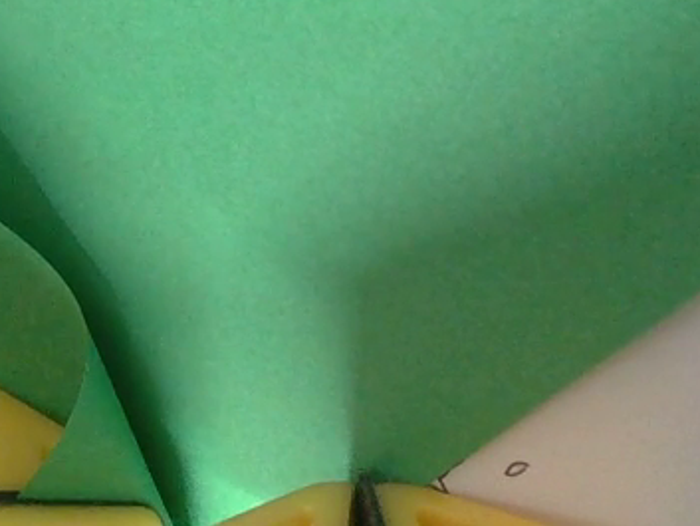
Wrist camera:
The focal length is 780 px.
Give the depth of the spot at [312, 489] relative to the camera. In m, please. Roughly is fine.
0.09 m
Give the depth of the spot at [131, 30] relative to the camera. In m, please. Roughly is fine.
0.08 m
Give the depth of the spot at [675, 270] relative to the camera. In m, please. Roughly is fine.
0.06 m
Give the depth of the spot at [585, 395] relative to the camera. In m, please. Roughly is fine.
0.07 m
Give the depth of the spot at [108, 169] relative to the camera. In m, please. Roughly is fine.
0.09 m
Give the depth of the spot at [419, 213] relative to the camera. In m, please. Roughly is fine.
0.07 m
